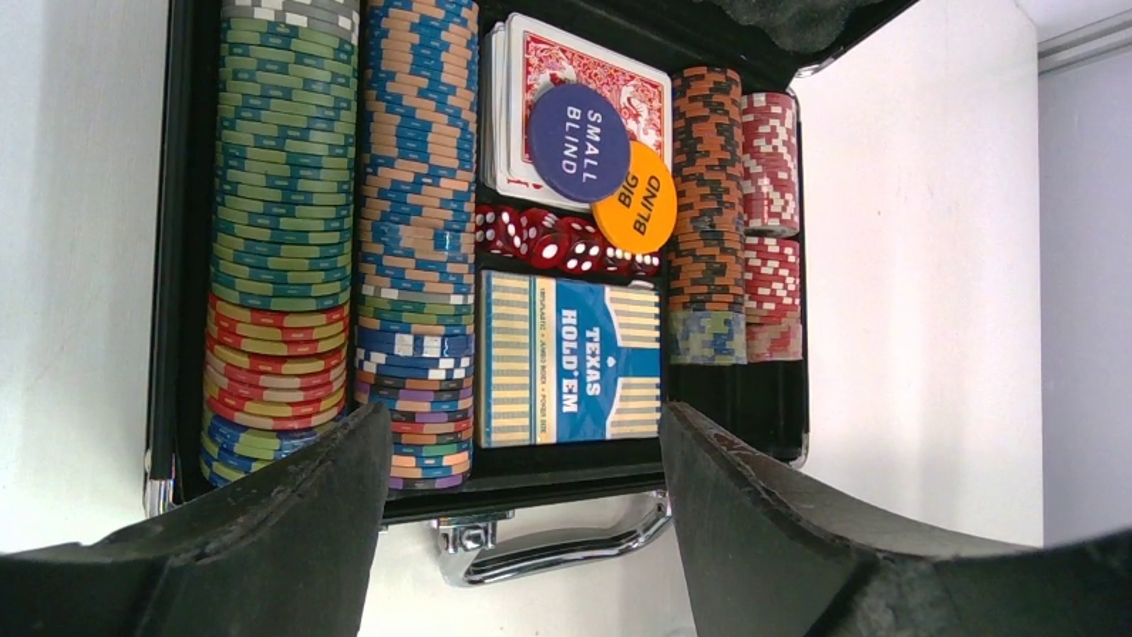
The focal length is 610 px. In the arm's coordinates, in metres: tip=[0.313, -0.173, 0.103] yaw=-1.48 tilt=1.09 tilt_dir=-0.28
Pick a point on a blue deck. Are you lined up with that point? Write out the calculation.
Blue deck: pixel (573, 359)
Where the gripper would land if lowered vertically: (432, 412)
Gap right in the image ≈ 0.070 m
Gap up in the image ≈ 0.020 m
Image right, in the arm's axes = (cos(yaw), sin(yaw)) = (cos(-1.48), sin(-1.48)) = (0.091, -0.996)
Image up, in the arm's axes = (-sin(yaw), cos(yaw)) = (0.996, 0.091)
Move = gap right · image right + gap up · image up = 0.070 · (0.091, -0.996) + 0.020 · (0.996, 0.091) = (0.026, -0.068) m
Target = tip + move = (0.313, -0.173) + (0.026, -0.068) = (0.339, -0.241) m
Distance to move = √(0.026² + (-0.068)²) = 0.073 m
Lined up (within 0.02 m)? 0.073 ≥ 0.02, so no
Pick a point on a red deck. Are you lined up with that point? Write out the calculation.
Red deck: pixel (509, 107)
Where the gripper would land if lowered vertically: (432, 412)
Gap right in the image ≈ 0.038 m
Gap up in the image ≈ 0.115 m
Image right, in the arm's axes = (cos(yaw), sin(yaw)) = (cos(-1.48), sin(-1.48)) = (0.091, -0.996)
Image up, in the arm's axes = (-sin(yaw), cos(yaw)) = (0.996, 0.091)
Move = gap right · image right + gap up · image up = 0.038 · (0.091, -0.996) + 0.115 · (0.996, 0.091) = (0.118, -0.027) m
Target = tip + move = (0.313, -0.173) + (0.118, -0.027) = (0.431, -0.200) m
Distance to move = √(0.118² + (-0.027)²) = 0.121 m
Lined up (within 0.02 m)? 0.121 ≥ 0.02, so no
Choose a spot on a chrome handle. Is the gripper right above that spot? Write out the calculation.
Chrome handle: pixel (566, 548)
Where the gripper would land if lowered vertically: (432, 412)
Gap right in the image ≈ 0.086 m
Gap up in the image ≈ -0.061 m
Image right, in the arm's axes = (cos(yaw), sin(yaw)) = (cos(-1.48), sin(-1.48)) = (0.091, -0.996)
Image up, in the arm's axes = (-sin(yaw), cos(yaw)) = (0.996, 0.091)
Move = gap right · image right + gap up · image up = 0.086 · (0.091, -0.996) + (-0.061) · (0.996, 0.091) = (-0.053, -0.091) m
Target = tip + move = (0.313, -0.173) + (-0.053, -0.091) = (0.260, -0.264) m
Distance to move = √((-0.053)² + (-0.091)²) = 0.105 m
Lined up (within 0.02 m)? 0.105 ≥ 0.02, so no
